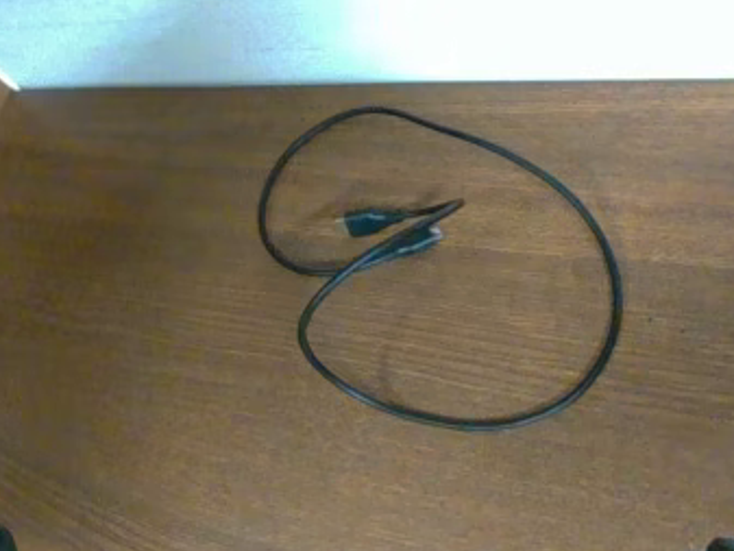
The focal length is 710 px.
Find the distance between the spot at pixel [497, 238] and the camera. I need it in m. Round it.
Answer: 0.51 metres
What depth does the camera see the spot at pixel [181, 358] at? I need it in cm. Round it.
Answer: 56 centimetres
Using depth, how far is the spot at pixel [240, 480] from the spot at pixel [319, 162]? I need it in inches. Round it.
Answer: 10 inches
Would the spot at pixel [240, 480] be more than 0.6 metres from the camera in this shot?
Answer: no
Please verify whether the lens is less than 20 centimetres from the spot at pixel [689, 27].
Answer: no
